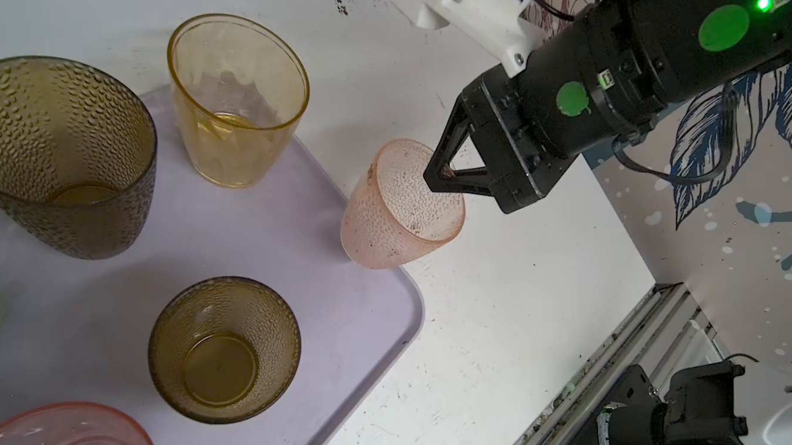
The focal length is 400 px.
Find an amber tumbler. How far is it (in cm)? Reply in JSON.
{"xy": [47, 127], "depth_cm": 22.4}
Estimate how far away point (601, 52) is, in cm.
17.7
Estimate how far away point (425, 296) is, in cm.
38.2
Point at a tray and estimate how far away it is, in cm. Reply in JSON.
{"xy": [66, 349], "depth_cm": 24.0}
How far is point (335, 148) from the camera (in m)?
0.386
